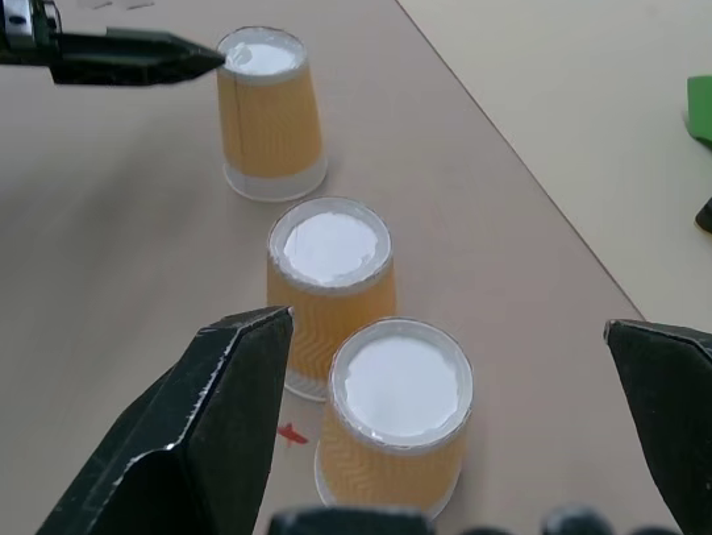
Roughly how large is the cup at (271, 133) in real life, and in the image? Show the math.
Actual size ≈ 10.1 cm
Edges: (264, 28), (277, 200)
Size in the image = √((277 - 264)² + (200 - 28)²) = 172 px
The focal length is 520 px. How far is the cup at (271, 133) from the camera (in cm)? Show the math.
Distance from the camera = focal length · actual size / size in the image = 520 · 10.1 / 172 = 30.5 cm
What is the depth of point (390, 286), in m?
0.230
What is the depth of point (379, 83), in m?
0.441
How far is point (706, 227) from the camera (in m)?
0.370
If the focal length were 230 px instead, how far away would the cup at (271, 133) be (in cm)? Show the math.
Distance from the camera = focal length · actual size / size in the image = 230 · 10.1 / 172 = 13.5 cm
